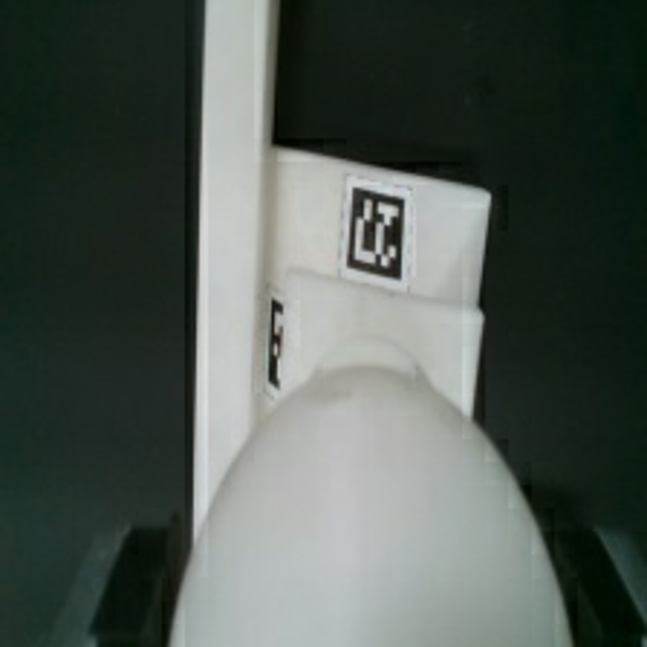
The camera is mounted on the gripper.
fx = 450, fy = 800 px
Query: please estimate depth for the point at (223, 200)
Answer in a sentence.
Result: Measured from the camera, the point at (223, 200) is 15.9 centimeters away.
Query: If I'm looking through this camera, how far away is the point @ (362, 515)? Answer in a sentence.
Result: The point @ (362, 515) has a depth from the camera of 5.9 centimeters.
Query: What's the straight distance from the point @ (362, 515) over to the point at (527, 400)? Answer in a sentence.
Result: The distance separating the point @ (362, 515) and the point at (527, 400) is roughly 16.2 centimeters.
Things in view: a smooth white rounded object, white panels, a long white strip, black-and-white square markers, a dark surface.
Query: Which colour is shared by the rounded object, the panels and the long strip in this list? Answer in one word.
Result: White
Query: Estimate how far from the lens the point at (564, 168) is. Tell me briefly.
Result: The depth of the point at (564, 168) is 18.4 centimeters.
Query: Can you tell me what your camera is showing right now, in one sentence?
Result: A smooth, rounded white object fills the lower middle of the view, with white panels, black-and-white square markers and a long white strip beyond it against a dark surface.
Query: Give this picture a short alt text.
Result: White parts with square markers on black
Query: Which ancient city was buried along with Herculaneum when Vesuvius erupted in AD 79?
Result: Pompeii
